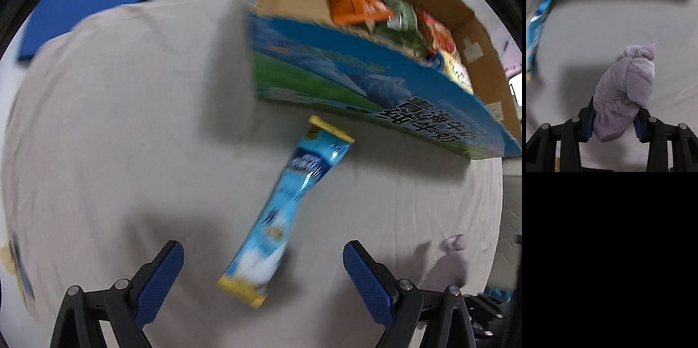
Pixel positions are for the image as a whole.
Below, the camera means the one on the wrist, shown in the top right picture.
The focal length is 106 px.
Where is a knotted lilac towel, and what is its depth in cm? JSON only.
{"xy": [628, 86], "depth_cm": 8.4}
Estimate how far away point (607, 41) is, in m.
0.136
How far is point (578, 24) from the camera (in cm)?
13.6
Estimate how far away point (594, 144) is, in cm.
17.8
